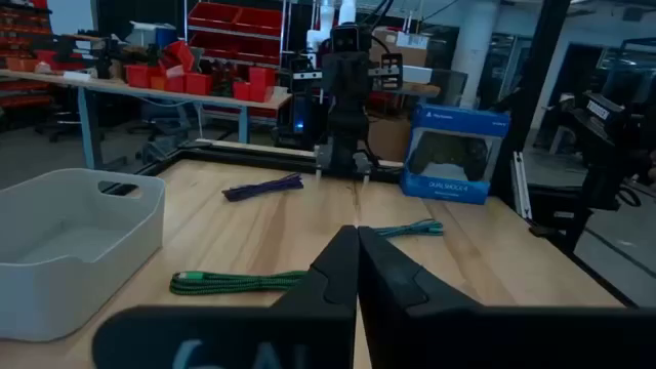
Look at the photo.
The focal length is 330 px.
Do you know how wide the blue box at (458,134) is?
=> Something like 18.5cm.
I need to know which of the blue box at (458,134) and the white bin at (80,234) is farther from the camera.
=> The blue box is the more distant one.
